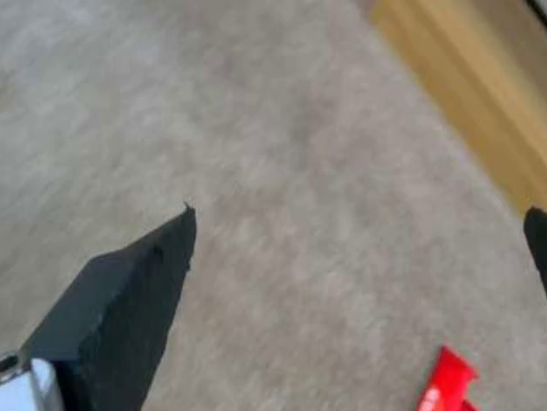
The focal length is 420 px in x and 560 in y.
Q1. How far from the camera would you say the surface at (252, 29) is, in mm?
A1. 582 millimeters

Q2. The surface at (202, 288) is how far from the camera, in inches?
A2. 16.5 inches

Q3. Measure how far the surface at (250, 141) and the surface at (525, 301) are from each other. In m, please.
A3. 0.460 meters

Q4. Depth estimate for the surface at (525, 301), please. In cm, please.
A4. 59.9 centimeters

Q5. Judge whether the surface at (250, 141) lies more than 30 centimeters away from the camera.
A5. yes

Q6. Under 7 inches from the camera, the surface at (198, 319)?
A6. no

